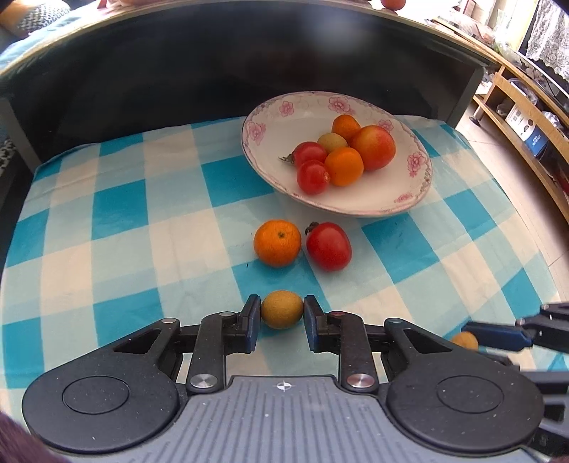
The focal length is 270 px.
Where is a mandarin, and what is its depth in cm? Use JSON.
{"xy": [277, 238], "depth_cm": 17.8}
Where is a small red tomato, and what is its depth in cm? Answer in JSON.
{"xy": [329, 246], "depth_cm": 17.8}
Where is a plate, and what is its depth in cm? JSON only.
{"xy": [289, 119], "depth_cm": 26.8}
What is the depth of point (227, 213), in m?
0.214
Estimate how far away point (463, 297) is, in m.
0.189
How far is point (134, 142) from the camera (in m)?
0.249
